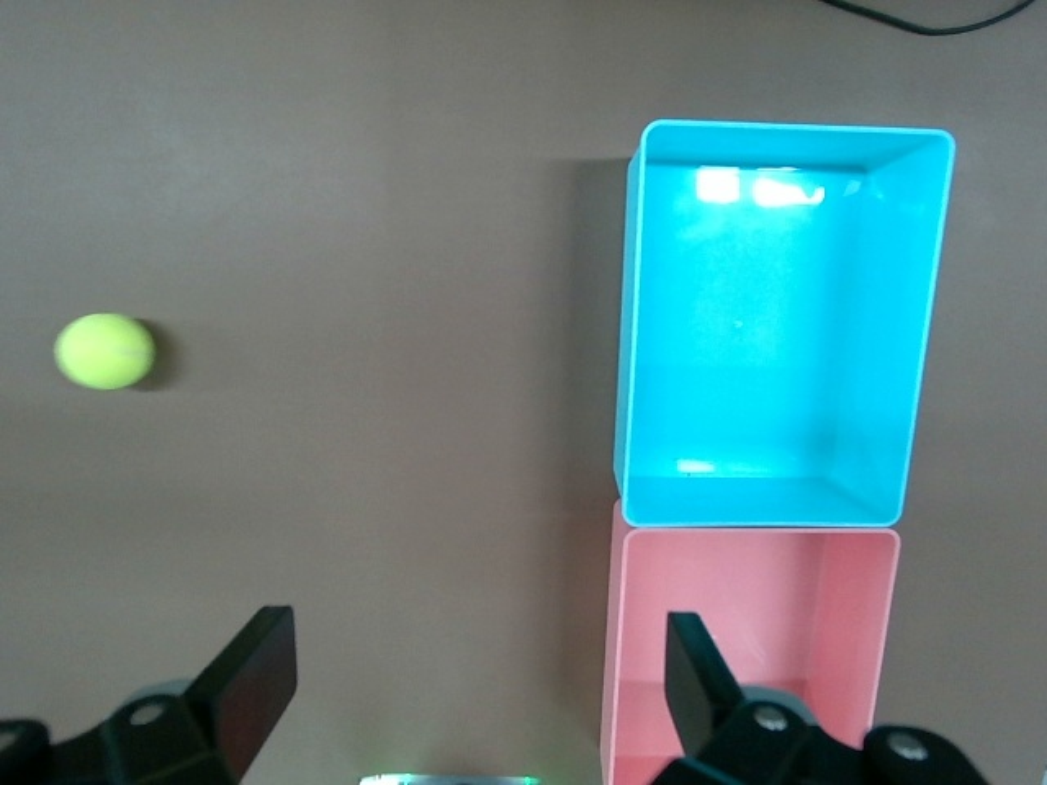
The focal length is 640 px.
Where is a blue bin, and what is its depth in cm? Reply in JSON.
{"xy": [782, 244], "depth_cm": 58.7}
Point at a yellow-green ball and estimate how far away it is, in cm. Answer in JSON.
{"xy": [103, 350], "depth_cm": 53.7}
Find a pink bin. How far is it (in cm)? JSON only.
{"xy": [790, 601], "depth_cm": 65.6}
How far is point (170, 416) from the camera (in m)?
0.599
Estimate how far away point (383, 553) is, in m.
0.633
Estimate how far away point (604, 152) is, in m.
0.566
